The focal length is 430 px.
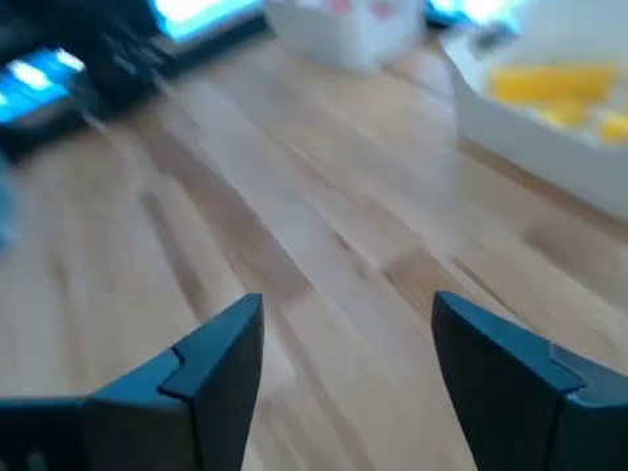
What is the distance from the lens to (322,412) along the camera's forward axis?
258mm

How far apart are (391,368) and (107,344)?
0.221 m

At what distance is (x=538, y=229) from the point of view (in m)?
0.306

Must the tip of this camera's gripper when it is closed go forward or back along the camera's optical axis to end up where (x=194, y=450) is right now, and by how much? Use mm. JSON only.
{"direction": "back", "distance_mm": 49}

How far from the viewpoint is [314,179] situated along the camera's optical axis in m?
0.403

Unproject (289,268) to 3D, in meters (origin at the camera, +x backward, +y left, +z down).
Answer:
(-0.338, 0.019, 0.027)

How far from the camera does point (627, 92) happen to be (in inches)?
13.93

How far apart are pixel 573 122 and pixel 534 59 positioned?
0.304 ft

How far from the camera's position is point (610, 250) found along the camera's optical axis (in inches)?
11.07

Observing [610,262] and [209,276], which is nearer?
[610,262]

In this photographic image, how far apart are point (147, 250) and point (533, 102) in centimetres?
37.4

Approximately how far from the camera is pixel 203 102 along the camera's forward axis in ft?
1.841

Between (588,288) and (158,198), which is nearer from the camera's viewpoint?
(588,288)

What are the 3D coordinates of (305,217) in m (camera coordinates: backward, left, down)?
(-0.372, 0.007, -0.015)

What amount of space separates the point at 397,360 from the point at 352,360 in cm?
2.8

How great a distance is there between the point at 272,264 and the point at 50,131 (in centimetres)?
44.0

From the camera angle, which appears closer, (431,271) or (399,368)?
(399,368)

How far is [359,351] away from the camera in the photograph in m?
0.279

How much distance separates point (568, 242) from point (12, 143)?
25.81 inches

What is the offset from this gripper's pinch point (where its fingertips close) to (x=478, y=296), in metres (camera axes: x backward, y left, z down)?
(-0.174, -0.099, 0.022)

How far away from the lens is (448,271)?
301mm

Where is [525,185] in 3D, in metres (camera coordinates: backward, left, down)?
(-0.336, -0.168, -0.040)

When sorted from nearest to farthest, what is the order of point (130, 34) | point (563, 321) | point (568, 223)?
point (563, 321)
point (568, 223)
point (130, 34)

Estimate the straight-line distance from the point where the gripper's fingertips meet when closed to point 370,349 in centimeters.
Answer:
17.9

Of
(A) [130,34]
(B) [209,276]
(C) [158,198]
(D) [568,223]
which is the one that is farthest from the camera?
(A) [130,34]

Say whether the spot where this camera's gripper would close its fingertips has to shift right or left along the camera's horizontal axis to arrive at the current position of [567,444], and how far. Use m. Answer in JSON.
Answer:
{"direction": "right", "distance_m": 0.025}

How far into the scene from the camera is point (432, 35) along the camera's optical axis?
0.527 m
